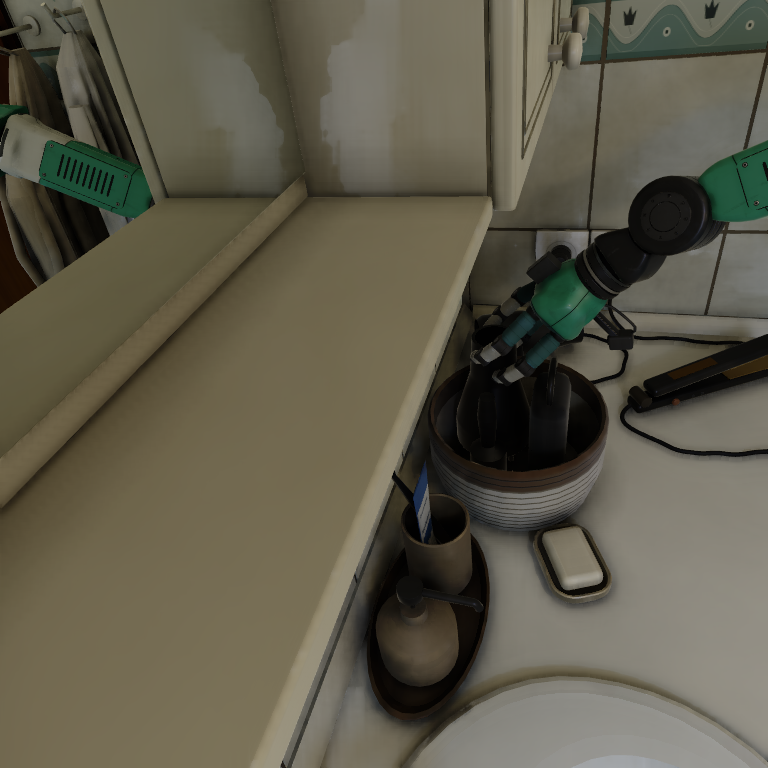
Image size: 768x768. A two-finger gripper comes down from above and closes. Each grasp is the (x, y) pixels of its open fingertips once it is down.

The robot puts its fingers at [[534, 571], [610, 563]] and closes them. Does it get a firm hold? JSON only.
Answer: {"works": true}

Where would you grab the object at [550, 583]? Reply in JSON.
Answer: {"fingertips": [[532, 570], [608, 555]]}

